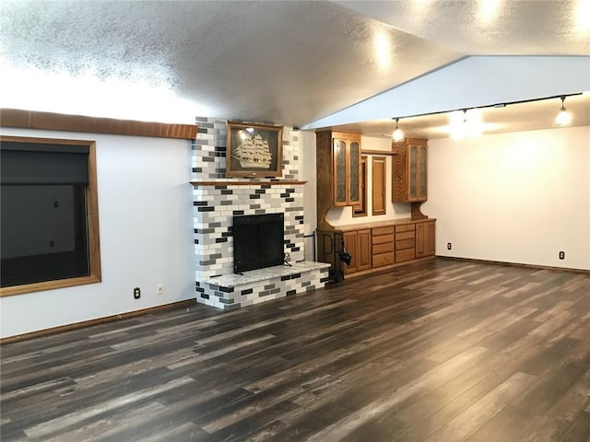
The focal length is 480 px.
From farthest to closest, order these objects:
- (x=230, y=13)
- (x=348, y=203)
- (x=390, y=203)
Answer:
(x=390, y=203) > (x=348, y=203) > (x=230, y=13)

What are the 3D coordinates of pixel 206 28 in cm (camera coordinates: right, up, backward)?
(-65, 142, -353)

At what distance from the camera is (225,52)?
4008 millimetres

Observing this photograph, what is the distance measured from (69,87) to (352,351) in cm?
342

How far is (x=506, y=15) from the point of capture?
3.36 m

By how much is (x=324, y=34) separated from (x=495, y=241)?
5.77 meters

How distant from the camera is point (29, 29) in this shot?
319 cm

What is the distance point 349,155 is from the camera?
742 centimetres

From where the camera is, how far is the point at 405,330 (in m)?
4.66

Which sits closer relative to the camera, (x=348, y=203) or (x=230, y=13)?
(x=230, y=13)

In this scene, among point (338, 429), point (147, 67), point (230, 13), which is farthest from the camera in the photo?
point (147, 67)

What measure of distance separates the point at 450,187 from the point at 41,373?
7280mm

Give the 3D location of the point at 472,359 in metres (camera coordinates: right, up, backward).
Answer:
(1.42, -1.11, -3.86)

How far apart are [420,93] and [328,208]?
236 centimetres

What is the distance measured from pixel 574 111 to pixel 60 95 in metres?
5.71

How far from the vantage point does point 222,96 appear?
5.11 metres

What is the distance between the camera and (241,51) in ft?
13.3

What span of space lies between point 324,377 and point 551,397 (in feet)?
4.99

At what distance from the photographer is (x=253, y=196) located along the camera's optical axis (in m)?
6.28

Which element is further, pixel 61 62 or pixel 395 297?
pixel 395 297

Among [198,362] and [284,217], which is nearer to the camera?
[198,362]

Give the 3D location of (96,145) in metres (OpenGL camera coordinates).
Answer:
(-2.06, 0.79, -4.98)

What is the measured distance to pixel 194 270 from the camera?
5.88 metres
